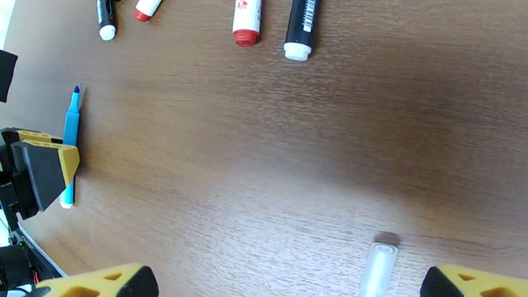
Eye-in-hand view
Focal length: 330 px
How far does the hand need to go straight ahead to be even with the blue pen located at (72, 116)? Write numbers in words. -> one hundred sixty-eight millimetres
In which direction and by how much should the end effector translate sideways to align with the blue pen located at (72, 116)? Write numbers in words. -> two hundred sixteen millimetres left
